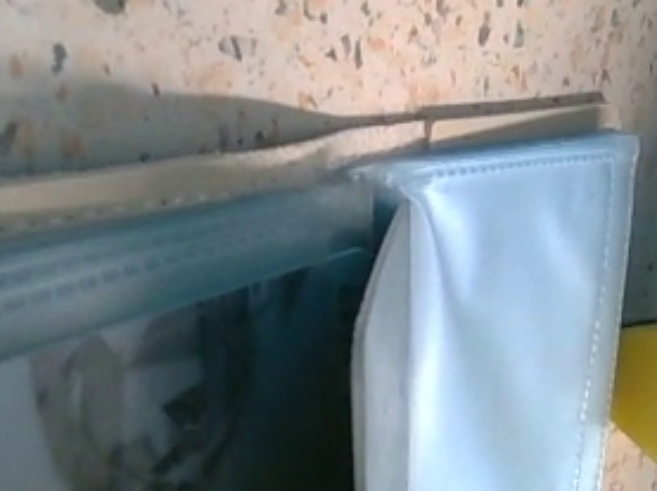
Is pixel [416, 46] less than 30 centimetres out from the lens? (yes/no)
Yes

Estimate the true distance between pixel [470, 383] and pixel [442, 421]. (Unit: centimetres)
0.8

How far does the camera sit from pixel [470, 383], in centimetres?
13.2

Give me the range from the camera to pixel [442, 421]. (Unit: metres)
0.128

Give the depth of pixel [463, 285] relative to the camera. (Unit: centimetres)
12.7

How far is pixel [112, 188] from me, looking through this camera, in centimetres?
8.7

